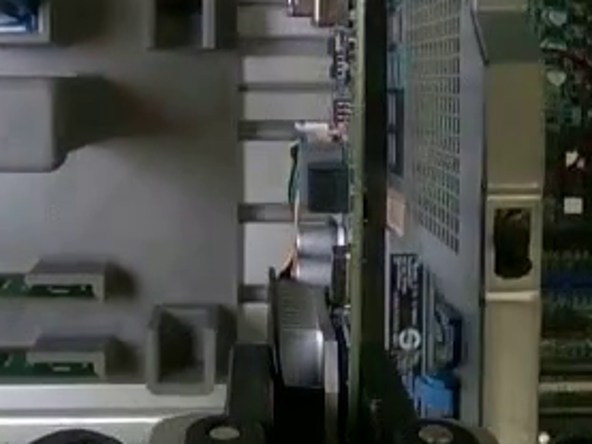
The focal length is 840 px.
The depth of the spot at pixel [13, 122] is 246mm.
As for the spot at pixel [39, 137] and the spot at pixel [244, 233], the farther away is the spot at pixel [244, 233].
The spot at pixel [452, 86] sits 266mm from the camera.
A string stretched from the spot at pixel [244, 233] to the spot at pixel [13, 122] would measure 174mm.
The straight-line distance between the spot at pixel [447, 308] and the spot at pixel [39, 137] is 140mm.
